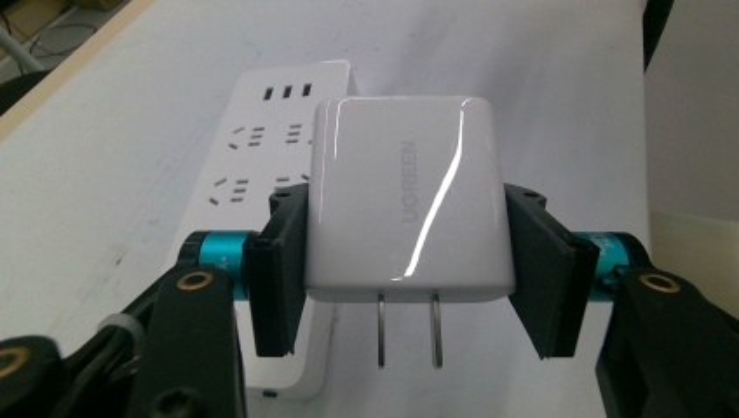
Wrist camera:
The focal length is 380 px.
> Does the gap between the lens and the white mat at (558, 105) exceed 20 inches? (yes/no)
no
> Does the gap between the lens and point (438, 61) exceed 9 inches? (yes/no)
yes
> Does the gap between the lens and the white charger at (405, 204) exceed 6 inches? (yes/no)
no
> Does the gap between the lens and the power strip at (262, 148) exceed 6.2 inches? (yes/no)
yes
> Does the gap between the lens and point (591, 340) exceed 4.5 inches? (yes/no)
yes
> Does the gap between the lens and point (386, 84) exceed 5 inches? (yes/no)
yes
